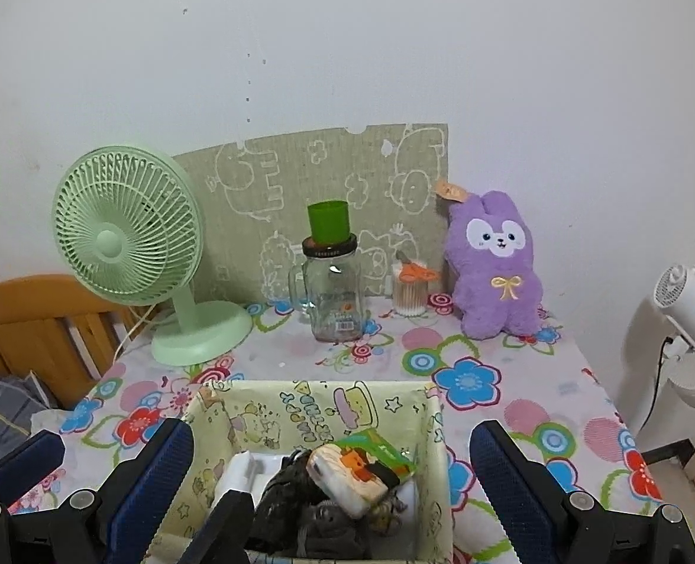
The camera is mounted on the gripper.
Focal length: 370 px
Prompt: How far is the surface at (472,294) to the surface at (588,311)?
Response: Around 349 mm.

Prompt: What's the camera's distance to the surface at (340,248)?
Response: Around 450 mm.

Prompt: Tell me the distance from the viewpoint to the surface at (588,311).
Response: Around 620 mm.

Prompt: how far between the surface at (330,89) and the surface at (527,315)
Response: Around 434 mm.

